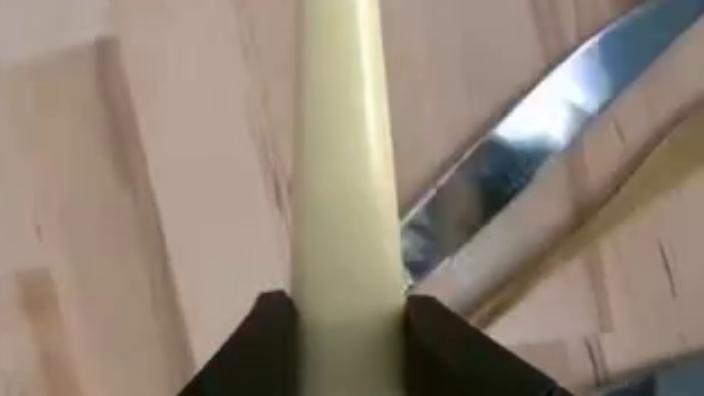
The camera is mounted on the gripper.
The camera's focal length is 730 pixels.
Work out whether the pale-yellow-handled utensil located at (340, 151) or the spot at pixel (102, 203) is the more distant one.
the spot at pixel (102, 203)

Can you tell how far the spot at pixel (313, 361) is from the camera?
10 cm

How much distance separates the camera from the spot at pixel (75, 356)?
24 cm

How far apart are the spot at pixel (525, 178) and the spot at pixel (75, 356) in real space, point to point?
16 cm

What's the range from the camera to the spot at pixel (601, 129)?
21 cm

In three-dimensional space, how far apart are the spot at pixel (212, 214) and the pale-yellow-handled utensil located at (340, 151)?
14 cm

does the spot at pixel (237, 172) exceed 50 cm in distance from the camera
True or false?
false

